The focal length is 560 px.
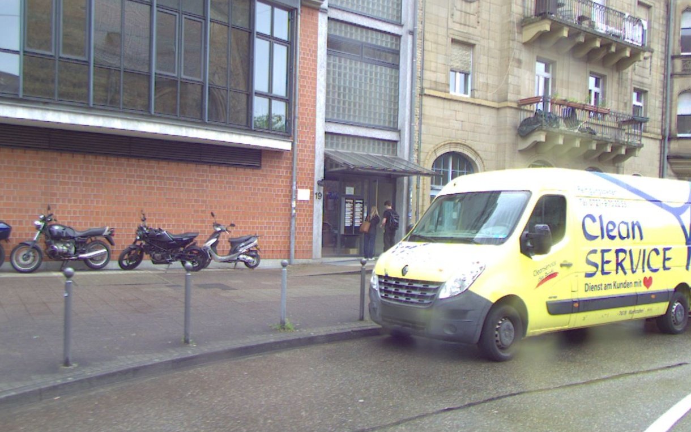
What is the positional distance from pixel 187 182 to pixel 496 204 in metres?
7.98

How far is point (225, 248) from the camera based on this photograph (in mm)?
13572

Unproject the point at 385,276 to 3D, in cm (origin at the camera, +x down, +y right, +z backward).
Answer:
(77, 52, -755)

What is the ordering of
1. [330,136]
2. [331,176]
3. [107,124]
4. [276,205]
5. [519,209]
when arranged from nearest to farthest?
[519,209], [107,124], [276,205], [330,136], [331,176]

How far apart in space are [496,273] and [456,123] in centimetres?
1337

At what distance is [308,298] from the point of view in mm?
9611

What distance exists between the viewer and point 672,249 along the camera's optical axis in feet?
31.5

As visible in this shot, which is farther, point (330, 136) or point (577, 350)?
point (330, 136)

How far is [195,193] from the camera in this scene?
45.9 feet

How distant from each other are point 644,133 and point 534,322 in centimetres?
2296

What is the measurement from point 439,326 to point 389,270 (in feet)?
3.32

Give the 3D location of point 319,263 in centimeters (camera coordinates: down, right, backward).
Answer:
(121, -71, -1469)

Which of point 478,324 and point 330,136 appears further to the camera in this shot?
point 330,136

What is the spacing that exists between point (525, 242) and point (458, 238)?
2.62 ft

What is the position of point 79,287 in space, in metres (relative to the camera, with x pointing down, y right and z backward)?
(1.15, -4.50, -8.96)

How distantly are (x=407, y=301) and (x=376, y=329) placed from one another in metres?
0.54

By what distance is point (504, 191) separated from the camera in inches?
343

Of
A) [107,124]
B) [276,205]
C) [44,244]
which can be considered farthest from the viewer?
[276,205]

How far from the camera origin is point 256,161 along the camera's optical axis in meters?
15.0

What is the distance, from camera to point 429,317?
271 inches

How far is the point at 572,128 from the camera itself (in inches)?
837

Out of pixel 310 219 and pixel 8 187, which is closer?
pixel 8 187

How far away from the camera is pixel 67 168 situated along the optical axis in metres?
12.1
